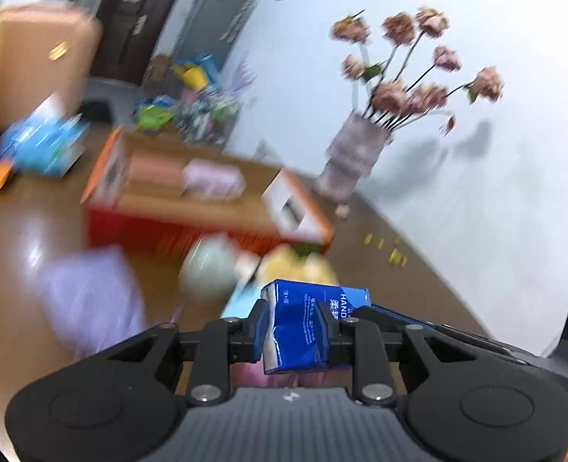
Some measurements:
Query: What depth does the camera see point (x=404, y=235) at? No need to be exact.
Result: 0.82 meters or so.
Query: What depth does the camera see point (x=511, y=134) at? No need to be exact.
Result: 0.55 meters or so.
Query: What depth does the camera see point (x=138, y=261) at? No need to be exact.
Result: 0.31 meters or so.
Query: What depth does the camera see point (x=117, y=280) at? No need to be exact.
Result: 0.24 meters or so.
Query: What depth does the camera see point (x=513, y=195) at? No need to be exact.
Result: 0.55 meters or so.
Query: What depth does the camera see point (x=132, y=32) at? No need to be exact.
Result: 3.21 meters or so.
